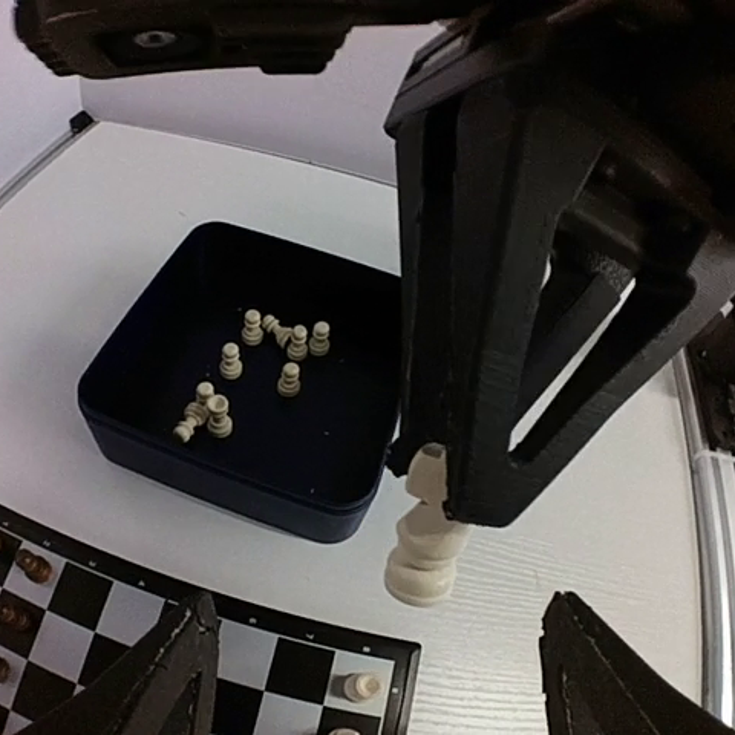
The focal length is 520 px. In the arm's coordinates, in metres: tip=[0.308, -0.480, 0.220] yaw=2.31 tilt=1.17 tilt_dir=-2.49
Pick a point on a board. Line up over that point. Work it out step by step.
Board: at (284, 665)
Where the gripper would land: (309, 695)
Error right in the picture ~ -0.015 m
Error up in the picture ~ 0.015 m
Picture right, in the arm's axes = (cos(yaw), sin(yaw)) = (cos(2.31), sin(2.31)) = (-0.674, 0.739)
Picture up, in the arm's axes = (-sin(yaw), cos(yaw)) = (-0.739, -0.674)
Move = error right * picture right + error up * picture up = -0.015 * (-0.674, 0.739) + 0.015 * (-0.739, -0.674) = (-0.001, -0.021) m
Target = tip + move = (0.308, -0.480) + (-0.001, -0.021) = (0.307, -0.501) m
Distance to move = sqrt((-0.001)**2 + (-0.021)**2) = 0.021 m
Lined up already (within 0.02 m)? 0.021 >= 0.02, so no
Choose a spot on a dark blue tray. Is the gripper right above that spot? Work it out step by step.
Dark blue tray: at (297, 467)
Where the gripper would land: (309, 695)
Error right in the picture ~ -0.016 m
Error up in the picture ~ 0.142 m
Picture right, in the arm's axes = (cos(yaw), sin(yaw)) = (cos(2.31), sin(2.31)) = (-0.674, 0.739)
Picture up, in the arm's axes = (-sin(yaw), cos(yaw)) = (-0.739, -0.674)
Move = error right * picture right + error up * picture up = -0.016 * (-0.674, 0.739) + 0.142 * (-0.739, -0.674) = (-0.094, -0.108) m
Target = tip + move = (0.308, -0.480) + (-0.094, -0.108) = (0.214, -0.588) m
Distance to move = sqrt((-0.094)**2 + (-0.108)**2) = 0.143 m
Lined up (within 0.02 m)? 0.143 >= 0.02, so no
